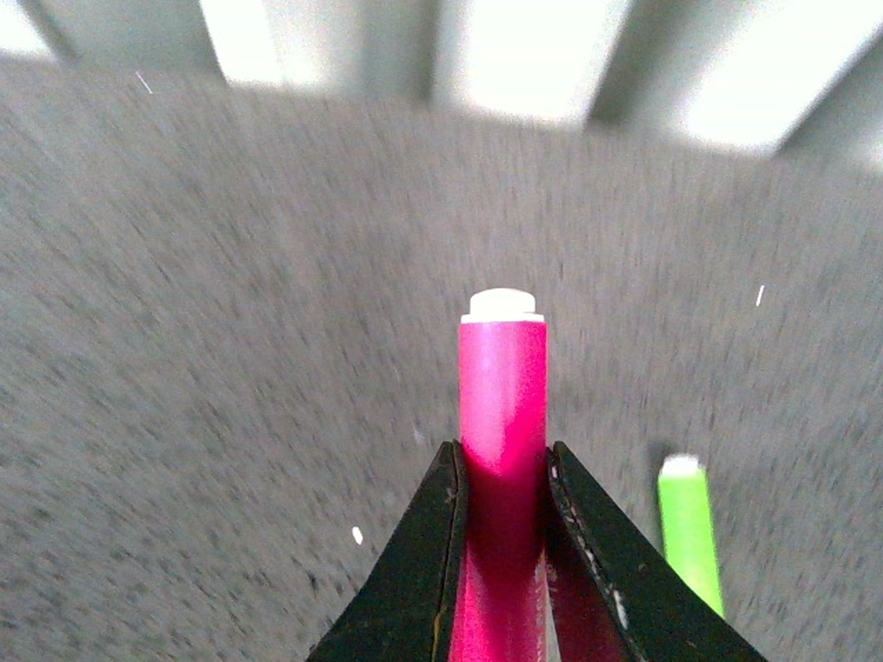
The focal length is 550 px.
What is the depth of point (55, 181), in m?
0.253
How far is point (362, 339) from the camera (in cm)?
23.2
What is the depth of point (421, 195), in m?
0.270
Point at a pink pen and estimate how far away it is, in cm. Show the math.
Position in the image: (501, 603)
Edge pixels: (469, 475), (544, 477)
Span in pixels = √((544 − 469)² + (477 − 475)²) = 75 px
Real span ≈ 1.2 cm
Distance = focal length × real span ÷ span in pixels = 550 × 1.2 ÷ 75 = 8.8 cm
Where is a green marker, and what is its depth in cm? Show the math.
Position in the image: (685, 502)
Edge pixels: (664, 540), (712, 534)
Span in pixels = √((712 − 664)² + (540 − 534)²) = 48 px
Real span ≈ 1.7 cm
Distance = focal length × real span ÷ span in pixels = 550 × 1.7 ÷ 48 = 19.5 cm
